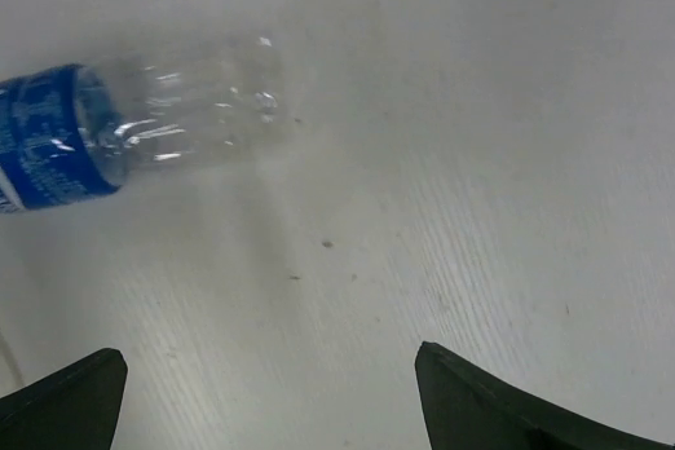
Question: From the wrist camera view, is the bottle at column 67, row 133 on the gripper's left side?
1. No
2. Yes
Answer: 2

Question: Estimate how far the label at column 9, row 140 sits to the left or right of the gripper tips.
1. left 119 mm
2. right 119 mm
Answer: 1

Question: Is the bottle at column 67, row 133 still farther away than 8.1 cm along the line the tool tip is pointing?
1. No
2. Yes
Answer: 2

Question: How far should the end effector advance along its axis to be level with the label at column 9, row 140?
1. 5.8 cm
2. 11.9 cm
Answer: 2

